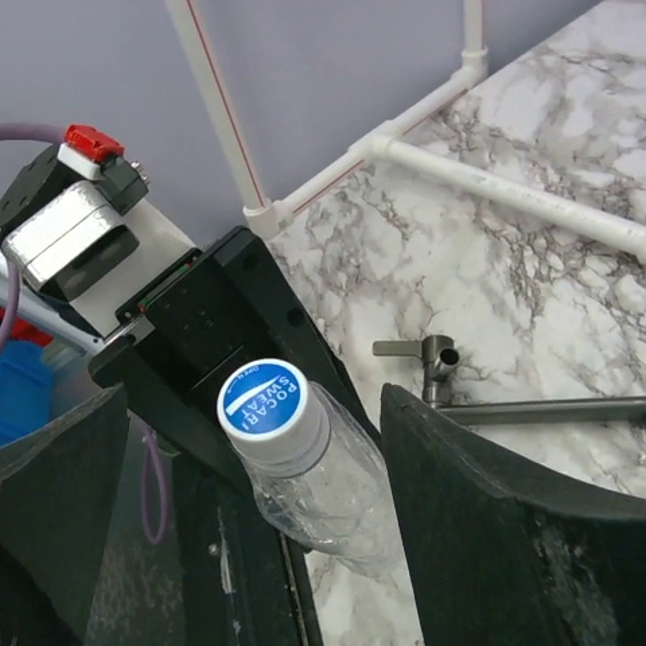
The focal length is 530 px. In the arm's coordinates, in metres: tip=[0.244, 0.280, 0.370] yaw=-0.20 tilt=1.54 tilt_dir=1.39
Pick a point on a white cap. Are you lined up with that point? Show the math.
White cap: pixel (273, 420)
Where the gripper would land if lowered vertically: (272, 411)
Error right in the image ≈ 0.001 m
Error up in the image ≈ -0.003 m
Image right, in the arm's axes = (cos(yaw), sin(yaw)) = (cos(-0.20), sin(-0.20)) = (0.980, -0.199)
Image up, in the arm's axes = (-sin(yaw), cos(yaw)) = (0.199, 0.980)
Move = error right * image right + error up * image up = 0.001 * (0.980, -0.199) + (-0.003) * (0.199, 0.980) = (0.000, -0.003) m
New position = tip + move = (0.244, 0.280) + (0.000, -0.003) = (0.244, 0.277) m
Length of the move = sqrt(0.000^2 + (-0.003)^2) = 0.003 m
Lined up (within 0.02 m)? 0.003 < 0.02, so yes
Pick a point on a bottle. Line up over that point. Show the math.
Bottle: pixel (315, 467)
Where the gripper would land if lowered vertically: (272, 411)
Error right in the image ≈ -0.001 m
Error up in the image ≈ -0.007 m
Image right, in the arm's axes = (cos(yaw), sin(yaw)) = (cos(-0.20), sin(-0.20)) = (0.980, -0.199)
Image up, in the arm's axes = (-sin(yaw), cos(yaw)) = (0.199, 0.980)
Move = error right * image right + error up * image up = -0.001 * (0.980, -0.199) + (-0.007) * (0.199, 0.980) = (-0.002, -0.007) m
New position = tip + move = (0.244, 0.280) + (-0.002, -0.007) = (0.242, 0.273) m
Length of the move = sqrt((-0.002)^2 + (-0.007)^2) = 0.007 m
Already lined up (within 0.02 m)? 0.007 < 0.02, so yes
